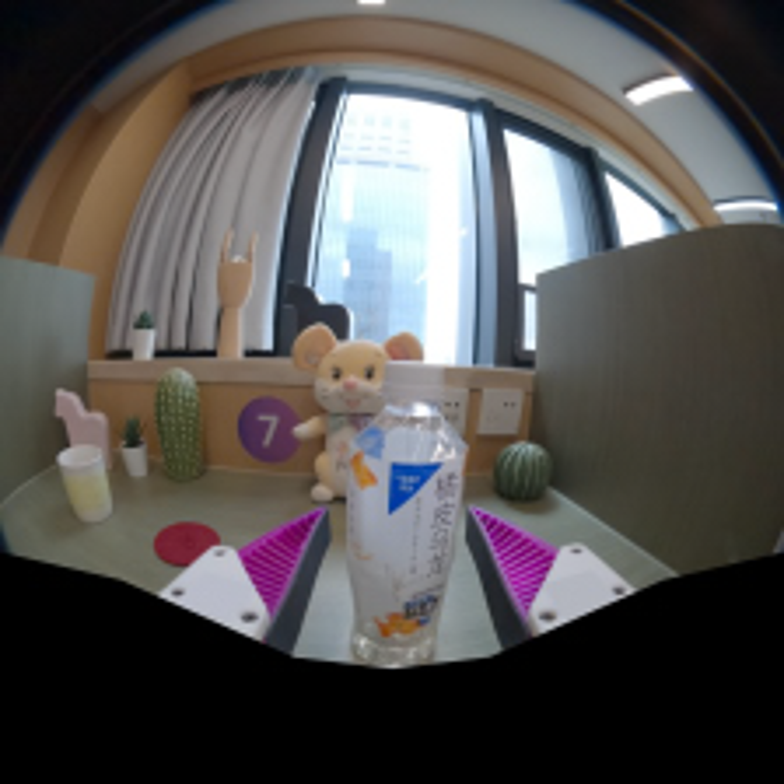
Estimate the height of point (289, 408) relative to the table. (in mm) 120 mm
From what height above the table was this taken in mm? 217 mm
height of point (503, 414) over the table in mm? 116 mm
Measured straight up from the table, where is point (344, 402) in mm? 150 mm
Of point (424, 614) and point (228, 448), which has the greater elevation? point (424, 614)
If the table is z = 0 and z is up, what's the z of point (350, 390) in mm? 168 mm
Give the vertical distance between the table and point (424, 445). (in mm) 177 mm
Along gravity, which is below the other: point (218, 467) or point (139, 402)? point (218, 467)
